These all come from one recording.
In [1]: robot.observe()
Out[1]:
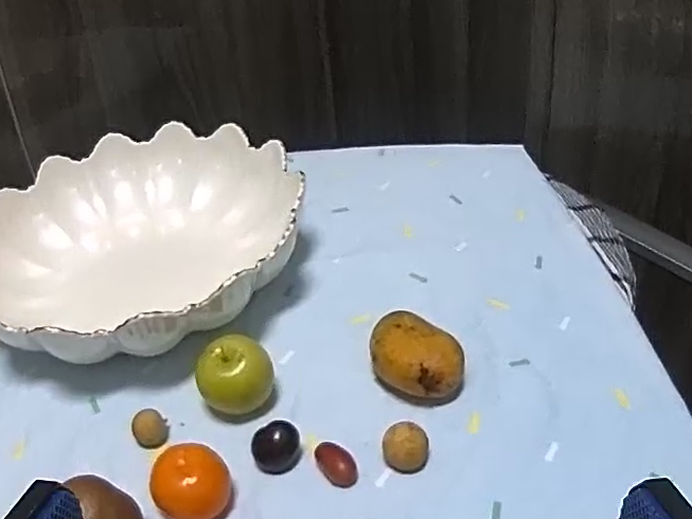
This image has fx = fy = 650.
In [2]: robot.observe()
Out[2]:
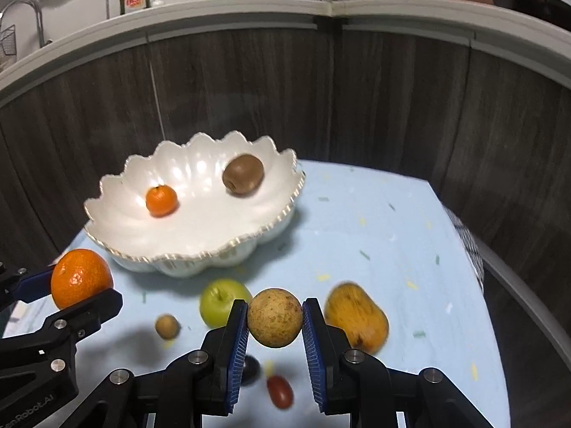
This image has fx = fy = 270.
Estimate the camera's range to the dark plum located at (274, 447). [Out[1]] It's about 35.5 cm away.
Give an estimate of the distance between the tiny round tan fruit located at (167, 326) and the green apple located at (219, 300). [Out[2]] Around 5.9 cm, point to point.
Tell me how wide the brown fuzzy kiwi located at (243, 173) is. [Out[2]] About 5.5 cm, judging by the image.
